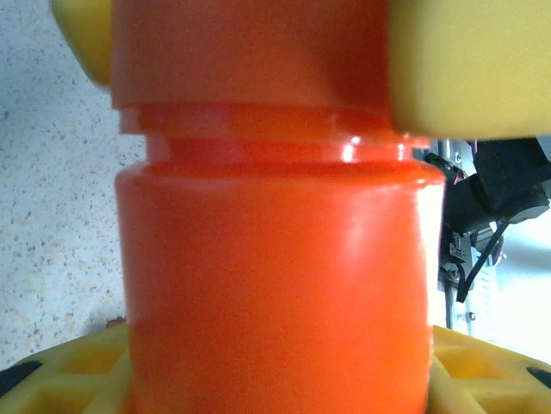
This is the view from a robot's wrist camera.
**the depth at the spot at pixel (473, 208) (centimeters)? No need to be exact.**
40 cm

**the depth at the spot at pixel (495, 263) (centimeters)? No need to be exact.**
46 cm

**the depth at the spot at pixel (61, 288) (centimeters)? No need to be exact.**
24 cm

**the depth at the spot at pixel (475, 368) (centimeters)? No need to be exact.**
6 cm

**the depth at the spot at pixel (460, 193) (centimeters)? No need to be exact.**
41 cm

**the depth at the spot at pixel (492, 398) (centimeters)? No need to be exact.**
5 cm

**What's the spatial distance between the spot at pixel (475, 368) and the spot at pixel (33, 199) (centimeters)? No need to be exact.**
30 cm

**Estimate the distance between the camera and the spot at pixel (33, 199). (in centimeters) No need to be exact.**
26 cm

